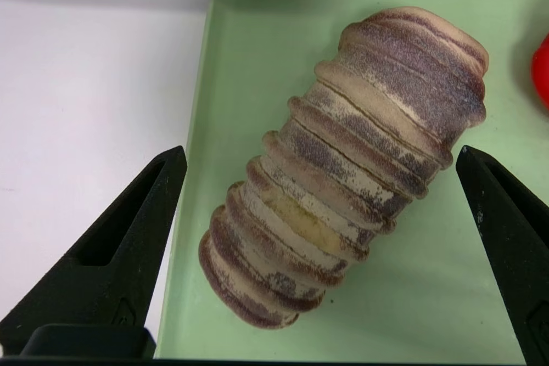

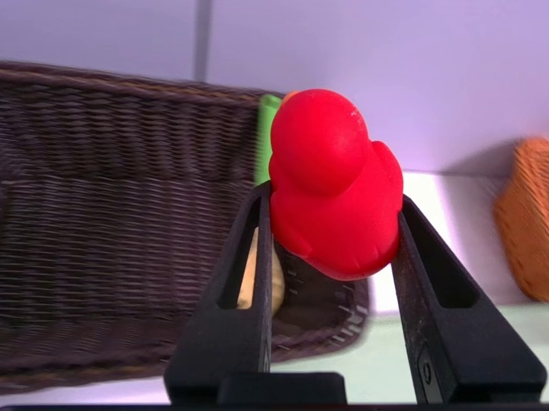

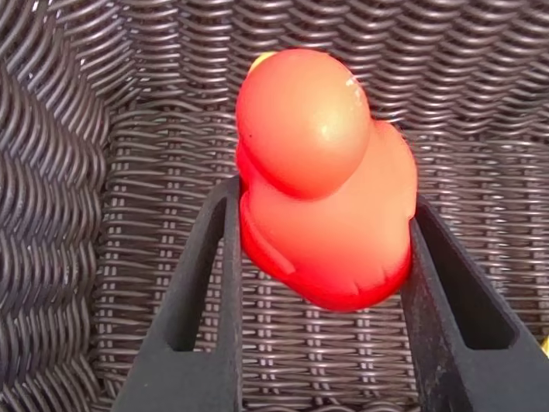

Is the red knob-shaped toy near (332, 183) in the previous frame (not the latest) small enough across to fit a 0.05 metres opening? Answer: yes
